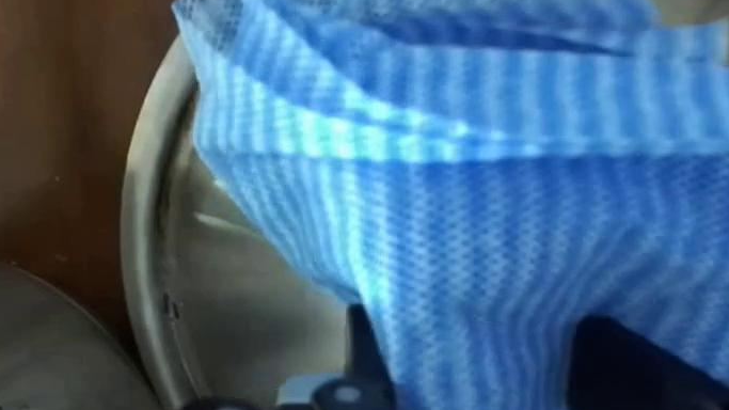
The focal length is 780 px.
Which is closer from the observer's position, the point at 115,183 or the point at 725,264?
the point at 725,264

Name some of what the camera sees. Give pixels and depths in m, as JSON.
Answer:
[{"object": "blue cloth", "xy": [560, 230], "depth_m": 0.139}, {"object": "silver lid", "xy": [251, 305], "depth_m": 0.217}]

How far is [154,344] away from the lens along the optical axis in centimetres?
22.0

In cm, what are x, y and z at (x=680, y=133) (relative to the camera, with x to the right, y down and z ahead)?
(5.1, -1.1, 12.9)

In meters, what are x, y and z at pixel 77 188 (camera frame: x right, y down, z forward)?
(-0.083, -0.005, 0.226)

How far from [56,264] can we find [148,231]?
4.1 centimetres

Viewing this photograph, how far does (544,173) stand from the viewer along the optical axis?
137 mm

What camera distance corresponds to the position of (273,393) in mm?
221

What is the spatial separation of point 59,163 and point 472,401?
0.145 metres

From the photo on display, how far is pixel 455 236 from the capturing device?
136 mm

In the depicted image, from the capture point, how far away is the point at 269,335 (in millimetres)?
217

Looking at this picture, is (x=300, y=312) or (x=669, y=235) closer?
(x=669, y=235)

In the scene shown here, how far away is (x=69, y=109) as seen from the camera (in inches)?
8.68

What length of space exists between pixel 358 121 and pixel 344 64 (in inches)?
0.49

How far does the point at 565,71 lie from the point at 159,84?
110 mm

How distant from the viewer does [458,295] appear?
139 mm

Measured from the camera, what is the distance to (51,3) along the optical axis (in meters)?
0.214
